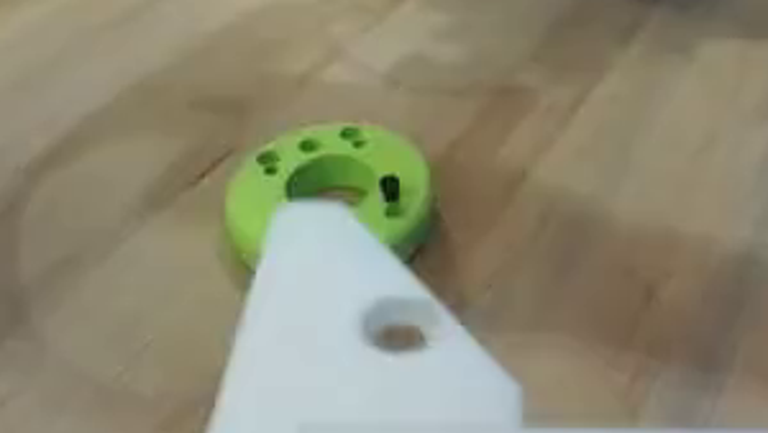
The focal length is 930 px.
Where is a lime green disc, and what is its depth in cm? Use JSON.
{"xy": [354, 165], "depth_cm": 41.4}
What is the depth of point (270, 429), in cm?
11.3
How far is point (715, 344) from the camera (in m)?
0.357
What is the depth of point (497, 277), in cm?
38.5
